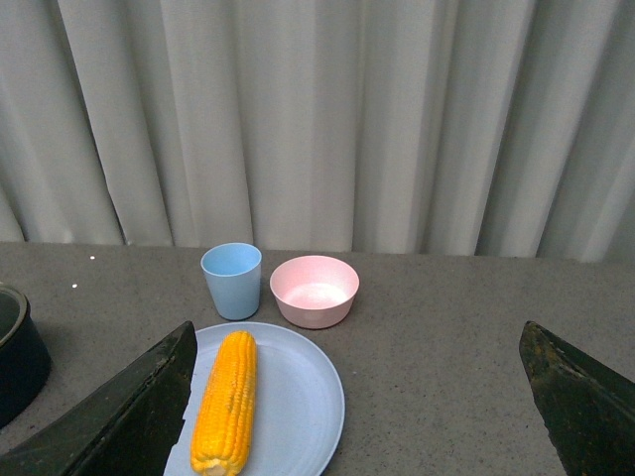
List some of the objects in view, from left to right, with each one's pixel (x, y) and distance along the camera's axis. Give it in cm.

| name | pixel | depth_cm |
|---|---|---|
| black pot | [25, 360] | 40.2 |
| yellow corn cob | [221, 438] | 32.8 |
| blue cup | [232, 271] | 54.7 |
| light blue plate | [300, 412] | 39.9 |
| pink bowl | [310, 292] | 57.5 |
| gray curtain | [448, 127] | 60.5 |

